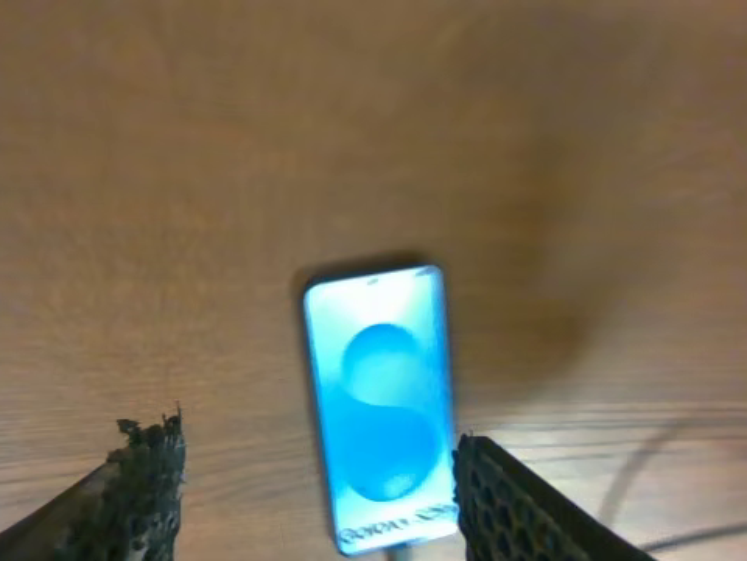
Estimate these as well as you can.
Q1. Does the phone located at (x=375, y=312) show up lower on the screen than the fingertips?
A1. no

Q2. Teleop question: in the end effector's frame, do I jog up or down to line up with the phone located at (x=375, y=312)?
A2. down

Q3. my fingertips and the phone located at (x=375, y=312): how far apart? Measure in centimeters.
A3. 17.1 centimeters

